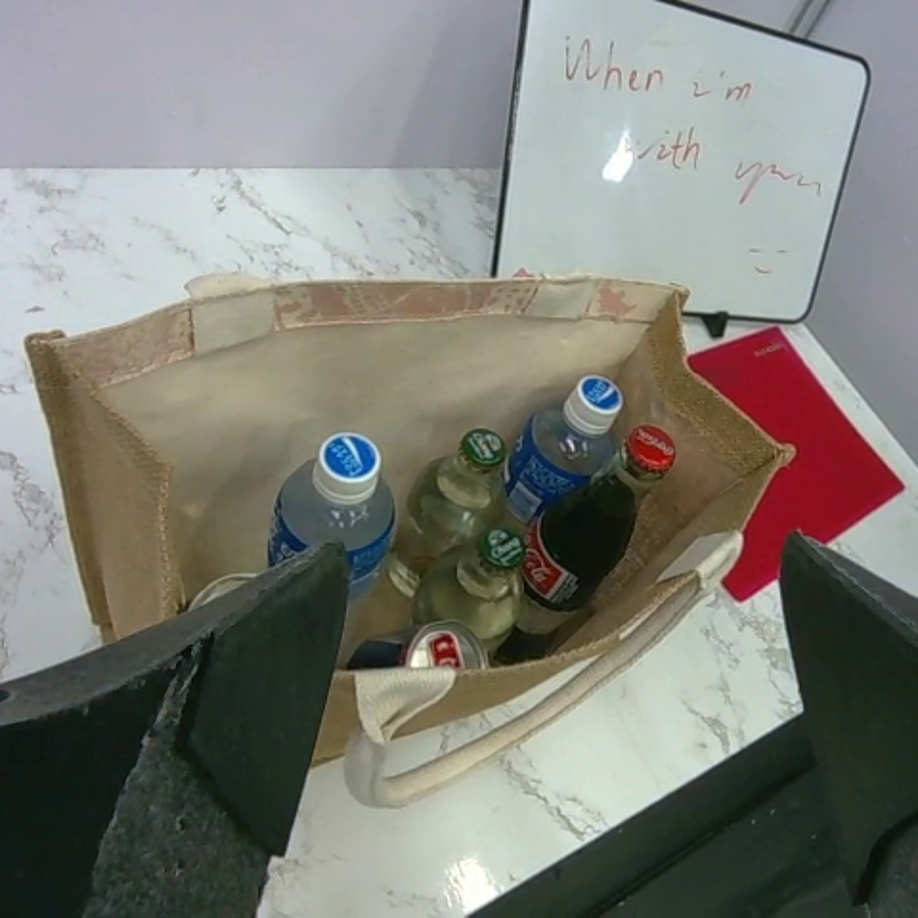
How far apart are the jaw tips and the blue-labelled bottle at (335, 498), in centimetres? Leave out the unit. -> 24.2
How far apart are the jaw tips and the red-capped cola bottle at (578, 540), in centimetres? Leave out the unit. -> 28.5
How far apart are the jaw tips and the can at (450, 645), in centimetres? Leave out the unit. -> 27.5
